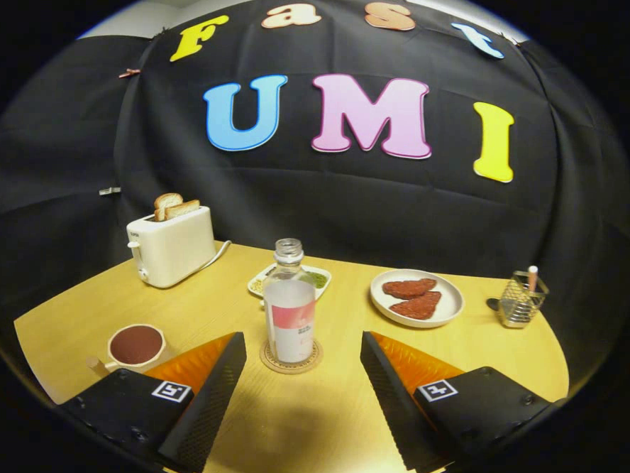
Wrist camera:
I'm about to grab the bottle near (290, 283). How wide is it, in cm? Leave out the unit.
5.3
